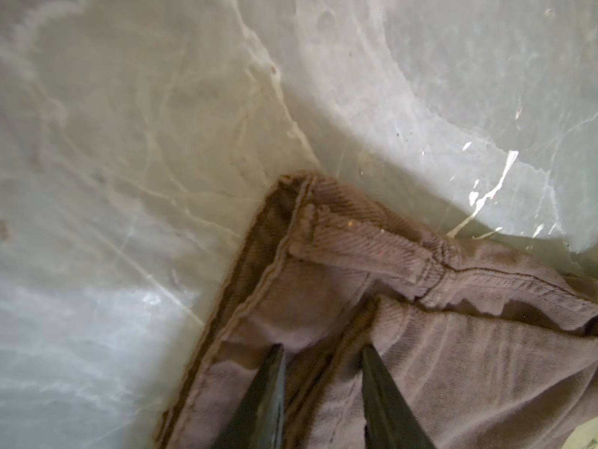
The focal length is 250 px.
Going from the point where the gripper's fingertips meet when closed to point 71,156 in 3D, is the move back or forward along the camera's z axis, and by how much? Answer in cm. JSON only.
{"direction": "back", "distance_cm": 2.3}

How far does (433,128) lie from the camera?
96mm

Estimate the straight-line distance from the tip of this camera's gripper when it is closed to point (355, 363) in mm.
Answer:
18

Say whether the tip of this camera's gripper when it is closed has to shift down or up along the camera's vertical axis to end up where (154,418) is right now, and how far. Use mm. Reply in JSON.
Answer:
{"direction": "down", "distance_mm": 28}

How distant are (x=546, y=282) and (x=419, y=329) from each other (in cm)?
10.1

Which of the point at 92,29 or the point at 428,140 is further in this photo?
the point at 428,140

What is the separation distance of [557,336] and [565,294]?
0.03m

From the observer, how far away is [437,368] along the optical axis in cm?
13.2

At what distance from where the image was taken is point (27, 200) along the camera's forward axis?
0.246 feet

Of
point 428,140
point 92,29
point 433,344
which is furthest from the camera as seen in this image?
point 433,344

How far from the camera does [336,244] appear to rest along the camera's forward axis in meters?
0.09

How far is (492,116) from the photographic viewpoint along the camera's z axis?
0.10m

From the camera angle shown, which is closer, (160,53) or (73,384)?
(160,53)

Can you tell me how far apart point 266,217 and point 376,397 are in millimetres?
62

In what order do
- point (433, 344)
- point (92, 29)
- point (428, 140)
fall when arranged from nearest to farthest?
point (92, 29), point (428, 140), point (433, 344)

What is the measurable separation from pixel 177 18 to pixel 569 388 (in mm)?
345

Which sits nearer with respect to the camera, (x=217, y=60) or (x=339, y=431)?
(x=217, y=60)

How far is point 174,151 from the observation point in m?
0.08

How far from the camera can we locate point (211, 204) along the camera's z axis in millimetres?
87

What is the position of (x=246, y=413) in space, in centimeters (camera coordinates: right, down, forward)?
(-1.3, 4.5, 6.6)

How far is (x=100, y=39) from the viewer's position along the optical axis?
66mm

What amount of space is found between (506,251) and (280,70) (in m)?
0.14

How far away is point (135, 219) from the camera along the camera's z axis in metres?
0.08

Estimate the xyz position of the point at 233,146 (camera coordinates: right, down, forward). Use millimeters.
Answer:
(-20, -23, 82)

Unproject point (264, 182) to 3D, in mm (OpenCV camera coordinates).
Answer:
(-12, -14, 88)

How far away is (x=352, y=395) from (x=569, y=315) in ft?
0.57

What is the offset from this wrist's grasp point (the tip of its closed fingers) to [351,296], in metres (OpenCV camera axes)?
(0.013, -0.021, 0.005)
